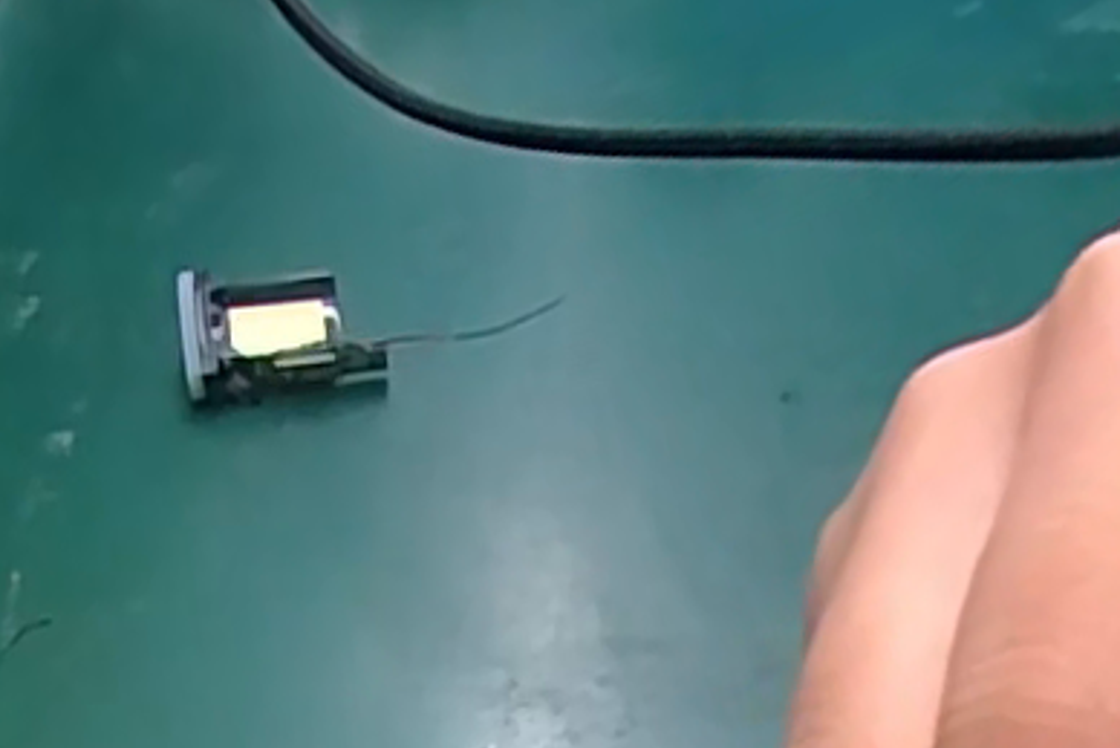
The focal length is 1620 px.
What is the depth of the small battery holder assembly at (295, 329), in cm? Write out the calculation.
Opposite edges: (179, 345), (387, 345)
True size ≈ 5.4 cm
Size in the image = 387 - 179 = 208 px
Depth = focal length * true size / size in the image = 1620 * 5.4 / 208 = 42.1 cm
